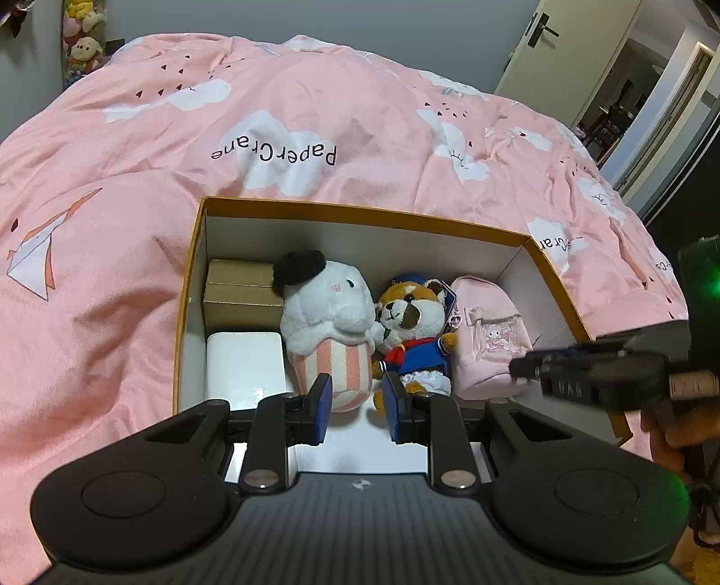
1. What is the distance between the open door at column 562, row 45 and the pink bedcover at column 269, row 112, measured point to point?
The Euclidean distance from the open door at column 562, row 45 to the pink bedcover at column 269, row 112 measures 217.6 cm.
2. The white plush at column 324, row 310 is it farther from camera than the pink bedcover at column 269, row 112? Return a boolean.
False
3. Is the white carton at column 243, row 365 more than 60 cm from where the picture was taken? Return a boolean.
False
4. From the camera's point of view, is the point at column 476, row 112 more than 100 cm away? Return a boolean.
False
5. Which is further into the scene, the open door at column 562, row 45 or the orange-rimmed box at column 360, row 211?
Of the two, the open door at column 562, row 45 and the orange-rimmed box at column 360, row 211, the farther is the open door.
